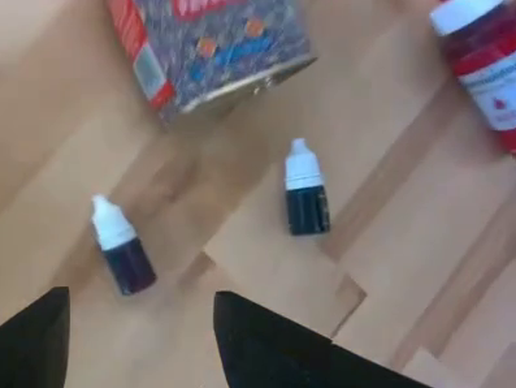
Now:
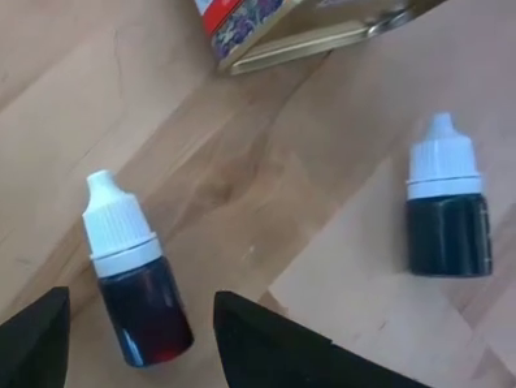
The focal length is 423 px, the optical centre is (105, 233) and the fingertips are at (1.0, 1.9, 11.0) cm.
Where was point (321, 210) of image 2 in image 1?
[234, 200]
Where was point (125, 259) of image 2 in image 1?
[116, 240]
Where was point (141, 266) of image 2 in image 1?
[124, 243]
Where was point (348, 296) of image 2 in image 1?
[254, 250]
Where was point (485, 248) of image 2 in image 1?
[324, 216]
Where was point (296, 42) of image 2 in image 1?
[209, 106]
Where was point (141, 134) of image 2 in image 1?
[120, 170]
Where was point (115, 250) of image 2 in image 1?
[110, 236]
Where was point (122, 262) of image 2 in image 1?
[114, 242]
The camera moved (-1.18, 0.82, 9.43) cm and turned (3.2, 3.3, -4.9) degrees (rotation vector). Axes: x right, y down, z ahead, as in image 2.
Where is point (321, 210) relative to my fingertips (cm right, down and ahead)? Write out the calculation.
Match in image 1: (234, 200)
Lens distortion: small
With the camera's turn undone = (234, 200) rotated by (-3.2, -3.3, 4.9) degrees = (209, 234)
Shift in x = 209 - 321 = -112 px
Pixels from centre = 209 - 105 = 104 px
Depth = (focal length * move right - pixels from centre * move ahead) / shift = (423 * (-1.18) - 104 * 9.43) / (-112) = (-499.14 - 980.72) / (-112) = -1479.86 / (-112) = 13.2 cm
Right of the camera = (x - centre x) * depth / focal length = (321 - 105) * 13.2 / 423 = 6.7 cm
Down from the camera = (y - centre y) * depth / focal length = (210 - 233) * 13.2 / 423 = -0.7 cm
Offset = (right, down, depth) - fingertips = (6.7, -0.7, 13.2) - (1.0, 1.9, 11.0) = (5.7, -2.6, 2.2) cm
Between the fingers? no
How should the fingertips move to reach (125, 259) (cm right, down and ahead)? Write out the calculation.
Match in image 1: (116, 240)
Lens distortion: small
With the camera's turn undone = (116, 240) rotated by (-3.2, -3.3, 4.9) degrees = (90, 264)
Shift in x = 90 - 125 = -35 px
Pixels from centre = 90 - 105 = -15 px
Depth = (focal length * move right - pixels from centre * move ahead) / shift = (423 * (-1.18) - (-15) * 9.43) / (-35) = (-499.14 - (-141.45)) / (-35) = -357.69 / (-35) = 10.2 cm
Right of the camera = (x - centre x) * depth / focal length = (125 - 105) * 10.2 / 423 = 0.5 cm
Down from the camera = (y - centre y) * depth / focal length = (259 - 233) * 10.2 / 423 = 0.6 cm
Offset = (right, down, depth) - fingertips = (0.5, 0.6, 10.2) - (1.0, 1.9, 11.0) = (-0.5, -1.3, -0.8) cm
Between the fingers? maybe
